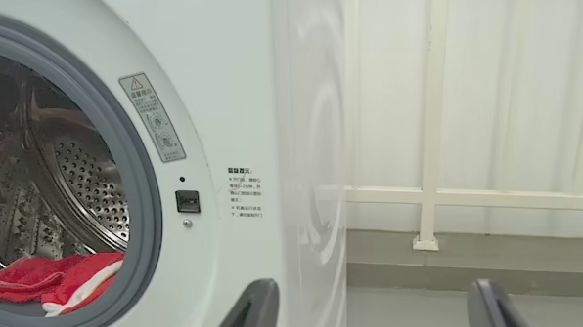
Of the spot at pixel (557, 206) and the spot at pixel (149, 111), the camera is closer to the spot at pixel (149, 111).
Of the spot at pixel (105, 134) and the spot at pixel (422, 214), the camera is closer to the spot at pixel (105, 134).
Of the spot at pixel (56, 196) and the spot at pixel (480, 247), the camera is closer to the spot at pixel (56, 196).
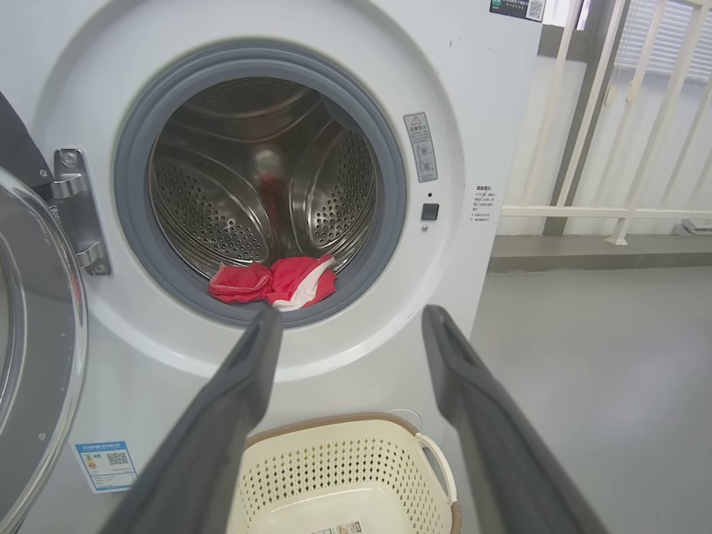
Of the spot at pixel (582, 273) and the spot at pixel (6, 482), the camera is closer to the spot at pixel (6, 482).
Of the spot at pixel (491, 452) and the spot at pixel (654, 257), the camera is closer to the spot at pixel (491, 452).
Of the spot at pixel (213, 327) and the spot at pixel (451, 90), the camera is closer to the spot at pixel (451, 90).
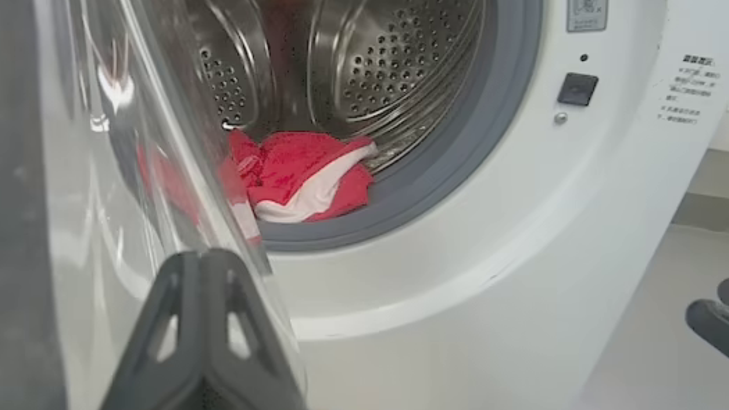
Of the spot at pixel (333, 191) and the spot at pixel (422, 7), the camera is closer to the spot at pixel (333, 191).
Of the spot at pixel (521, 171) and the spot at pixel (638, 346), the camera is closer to the spot at pixel (521, 171).
